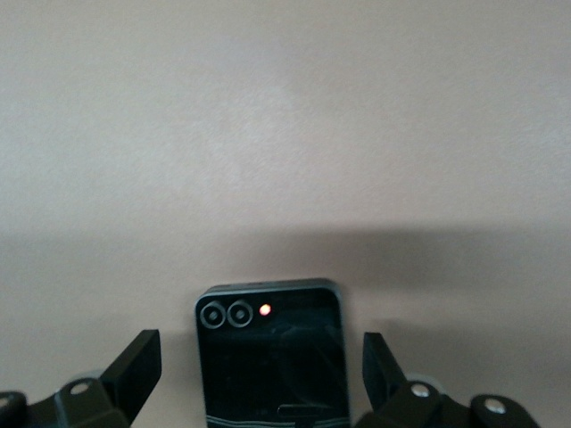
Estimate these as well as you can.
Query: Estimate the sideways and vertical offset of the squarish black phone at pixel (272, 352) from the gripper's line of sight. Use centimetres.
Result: Right by 0.3 cm, then down by 0.8 cm.
